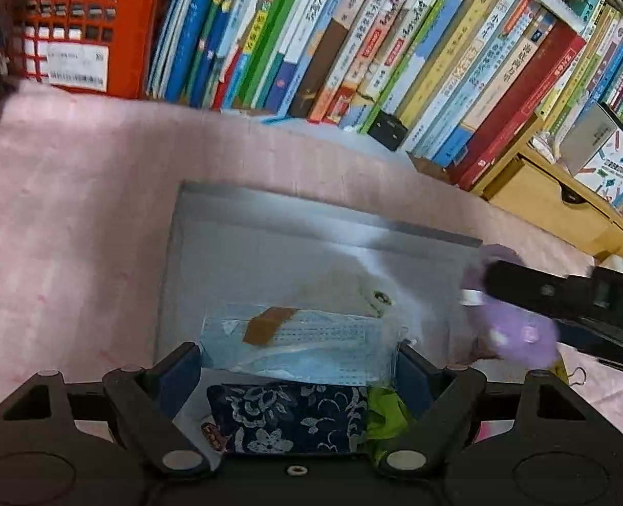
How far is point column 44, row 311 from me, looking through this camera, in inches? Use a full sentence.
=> The range from the camera to point column 44, row 311 is 6.6 in.
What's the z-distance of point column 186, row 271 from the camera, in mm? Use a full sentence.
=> Point column 186, row 271 sits 218 mm from the camera.
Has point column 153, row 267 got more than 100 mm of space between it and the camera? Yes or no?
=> yes
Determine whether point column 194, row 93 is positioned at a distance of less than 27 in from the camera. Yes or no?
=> yes
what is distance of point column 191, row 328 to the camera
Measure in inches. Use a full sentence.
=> In this image, the depth of point column 191, row 328 is roughly 7.9 in.
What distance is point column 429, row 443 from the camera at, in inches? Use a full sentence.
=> The camera is separated from point column 429, row 443 by 2.5 in.
